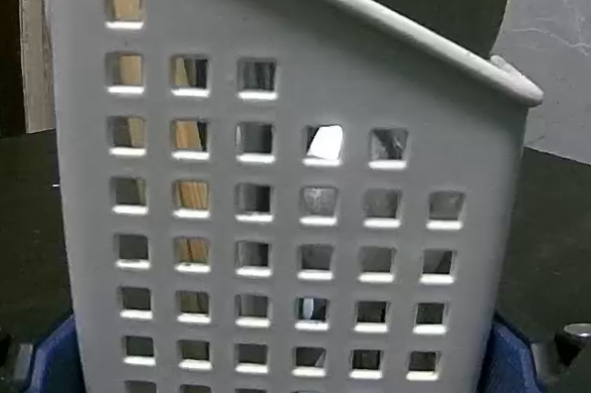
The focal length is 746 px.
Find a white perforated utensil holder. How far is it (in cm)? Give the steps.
Position in the image: (274, 228)
Edges: (62, 190), (519, 157)
Apparent size = sqrt((519 - 62)^2 + (190 - 157)^2) = 458 px
True size: about 6.5 cm
Depth = focal length * true size / apparent size = 746 * 6.5 / 458 = 10.6 cm
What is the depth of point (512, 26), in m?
0.54
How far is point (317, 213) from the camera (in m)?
0.10
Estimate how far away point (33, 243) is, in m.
0.36
